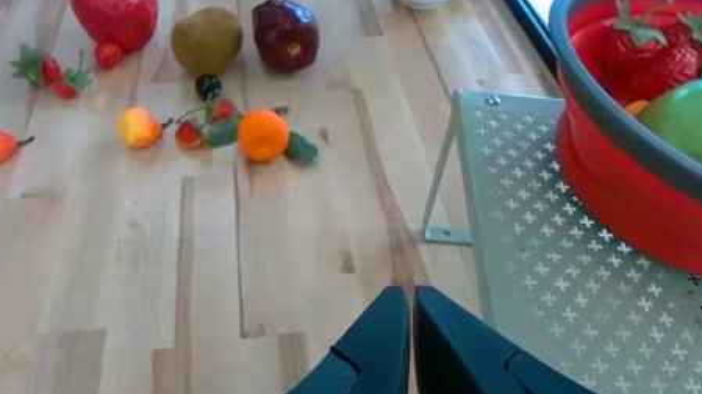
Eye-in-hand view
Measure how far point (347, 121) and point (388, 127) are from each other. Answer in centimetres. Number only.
4.0

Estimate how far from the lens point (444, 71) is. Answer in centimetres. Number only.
56.8

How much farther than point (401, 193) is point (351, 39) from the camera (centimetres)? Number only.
14.6

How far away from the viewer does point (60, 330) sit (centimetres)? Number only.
33.8

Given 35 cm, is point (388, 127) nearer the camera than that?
Nope.

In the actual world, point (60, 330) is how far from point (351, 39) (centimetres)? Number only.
41.5

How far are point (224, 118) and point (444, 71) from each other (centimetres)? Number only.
24.7

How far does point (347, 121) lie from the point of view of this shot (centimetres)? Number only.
49.9

